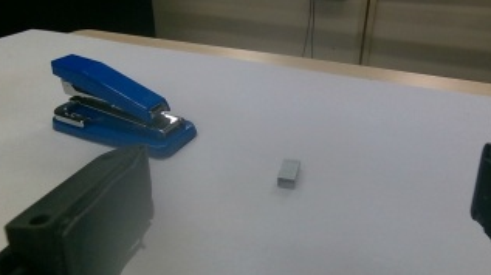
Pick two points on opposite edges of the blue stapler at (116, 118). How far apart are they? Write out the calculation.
Real size ≈ 5.7 cm
Opposite edges: (109, 144), (129, 79)
Size in the image = √((129 - 109)² + (144 - 79)²) = 68 px
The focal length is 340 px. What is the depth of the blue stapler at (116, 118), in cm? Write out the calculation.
Depth = focal length · real size / size in the image = 340 · 5.7 / 68 = 28.5 cm
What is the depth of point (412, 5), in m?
1.363
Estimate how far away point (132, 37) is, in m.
0.623
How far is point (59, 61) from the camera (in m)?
0.296
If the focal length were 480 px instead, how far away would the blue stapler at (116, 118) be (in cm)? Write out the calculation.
Depth = focal length · real size / size in the image = 480 · 5.7 / 68 = 40.2 cm
